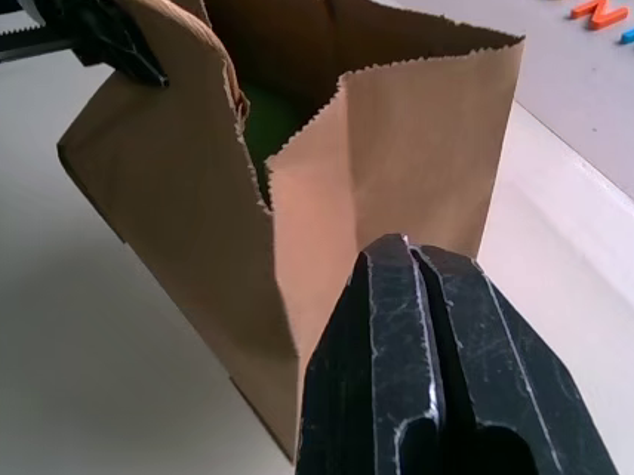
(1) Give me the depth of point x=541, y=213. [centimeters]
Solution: Roughly 32.0cm
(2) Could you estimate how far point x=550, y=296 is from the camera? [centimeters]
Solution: Roughly 28.4cm
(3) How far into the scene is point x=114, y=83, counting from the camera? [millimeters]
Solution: Roughly 247mm
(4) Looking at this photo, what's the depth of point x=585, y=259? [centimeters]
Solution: Roughly 29.5cm
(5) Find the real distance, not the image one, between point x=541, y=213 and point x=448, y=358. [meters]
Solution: Roughly 0.280m
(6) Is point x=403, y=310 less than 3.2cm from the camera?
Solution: No
